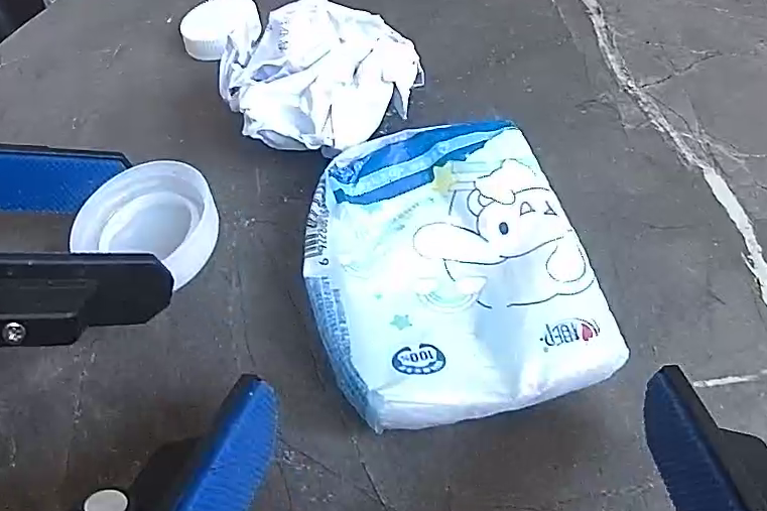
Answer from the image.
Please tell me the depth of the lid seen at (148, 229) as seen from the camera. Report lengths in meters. Somewhere near 0.149 m.
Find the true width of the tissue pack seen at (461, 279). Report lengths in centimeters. The tissue pack seen at (461, 279): about 6.2 cm.
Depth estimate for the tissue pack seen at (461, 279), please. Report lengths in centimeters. Somewhere near 13.5 cm.
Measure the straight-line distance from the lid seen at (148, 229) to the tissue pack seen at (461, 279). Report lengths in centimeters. Roughly 8.4 cm.
